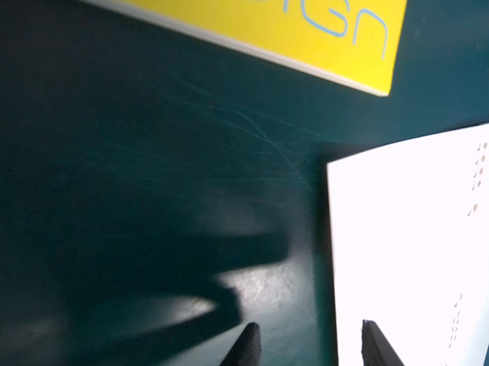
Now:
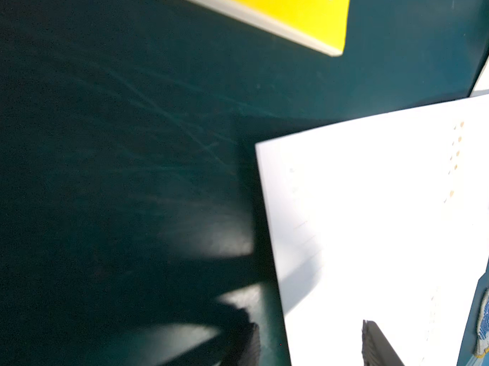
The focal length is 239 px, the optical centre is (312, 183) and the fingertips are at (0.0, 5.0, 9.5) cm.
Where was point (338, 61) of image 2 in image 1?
[385, 99]
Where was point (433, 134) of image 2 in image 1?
[459, 153]
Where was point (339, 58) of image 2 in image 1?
[386, 97]
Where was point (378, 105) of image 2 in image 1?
[413, 130]
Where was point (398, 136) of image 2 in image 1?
[429, 155]
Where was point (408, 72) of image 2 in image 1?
[438, 103]
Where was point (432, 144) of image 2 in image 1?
[458, 162]
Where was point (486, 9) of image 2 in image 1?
out of view
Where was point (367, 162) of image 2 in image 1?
[403, 177]
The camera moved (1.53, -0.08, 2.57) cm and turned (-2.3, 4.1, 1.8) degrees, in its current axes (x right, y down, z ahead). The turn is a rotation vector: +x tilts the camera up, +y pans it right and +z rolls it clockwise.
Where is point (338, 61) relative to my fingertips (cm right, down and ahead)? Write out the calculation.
In image 1: (385, 99)
Lens distortion: small
Corrected for the turn = (385, 99) rotated by (2.3, -4.1, -1.8) degrees = (365, 88)
Shift in x = 365 - 338 = 27 px
Pixels from centre = 365 - 312 = 53 px
Depth = (focal length × move right - pixels from centre × move ahead) / shift = (239 × 1.53 - 53 × 2.57) / 27 = (365.67 - 136.21) / 27 = 229.46 / 27 = 8.5 cm
Right of the camera ≈ 0.9 cm
Down from the camera ≈ -4.1 cm
Offset = (right, down, depth) - fingertips = (0.9, -4.1, 8.5) - (0.0, 5.0, 9.5) = (0.9, -9.1, -1.0) cm
If I closed now, would that point be between the fingertips? no
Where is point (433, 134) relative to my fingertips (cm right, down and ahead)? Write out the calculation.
In image 1: (459, 153)
Lens distortion: small
Corrected for the turn = (459, 153) rotated by (2.3, -4.1, -1.8) degrees = (436, 140)
Shift in y = 140 - 134 = 6 px, too small to triangulate
Estimated depth ≈ 14.4 cm
Right of the camera ≈ 7.3 cm
Down from the camera ≈ -2.8 cm
Offset = (right, down, depth) - fingertips = (7.3, -2.8, 14.4) - (0.0, 5.0, 9.5) = (7.3, -7.8, 4.9) cm
If I closed now, would that point be between the fingertips? no
